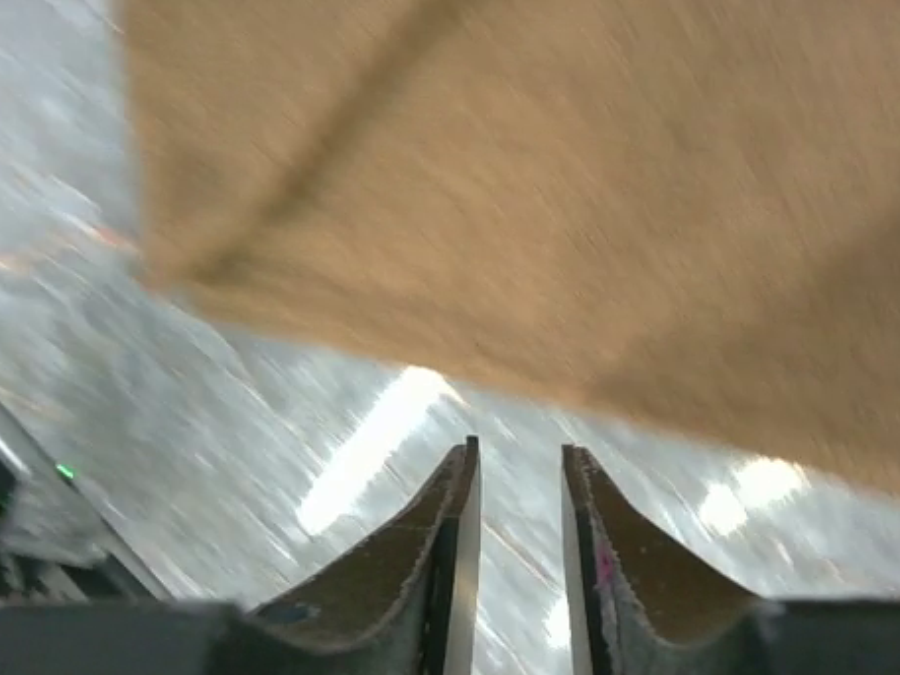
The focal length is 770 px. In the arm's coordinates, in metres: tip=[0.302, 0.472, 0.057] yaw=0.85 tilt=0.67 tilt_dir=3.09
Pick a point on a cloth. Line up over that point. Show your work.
Cloth: pixel (767, 168)
Spot straight below the gripper: (591, 395)
Offset right in the picture ≈ 0.035 m
Offset up in the picture ≈ 0.054 m
Picture right, in the arm's axes = (cos(yaw), sin(yaw)) = (cos(0.85), sin(0.85)) = (0.660, 0.751)
Picture up, in the arm's axes = (-sin(yaw), cos(yaw)) = (-0.751, 0.660)
Move = offset right * picture right + offset up * picture up = 0.035 * (0.660, 0.751) + 0.054 * (-0.751, 0.660) = (-0.017, 0.062) m
Goal = tip + move = (0.302, 0.472) + (-0.017, 0.062) = (0.285, 0.534) m
Length of the move = sqrt((-0.017)^2 + 0.062^2) = 0.064 m
Lined up before moving (within 0.02 m)? 0.064 >= 0.02, so no
